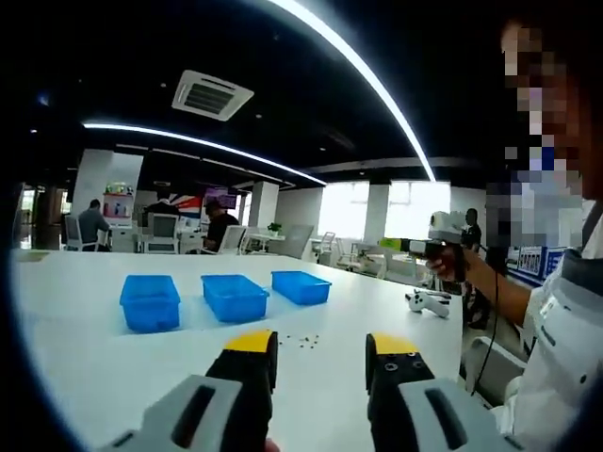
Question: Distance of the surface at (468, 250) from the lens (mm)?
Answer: 335 millimeters

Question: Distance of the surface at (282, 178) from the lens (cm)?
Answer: 519.2 centimeters

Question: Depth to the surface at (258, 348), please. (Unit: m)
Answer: 0.087 meters

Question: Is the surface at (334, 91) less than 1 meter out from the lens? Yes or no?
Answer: no

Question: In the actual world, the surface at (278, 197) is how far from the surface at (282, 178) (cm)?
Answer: 63.5 centimeters

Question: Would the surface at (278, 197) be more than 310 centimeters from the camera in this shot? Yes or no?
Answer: yes

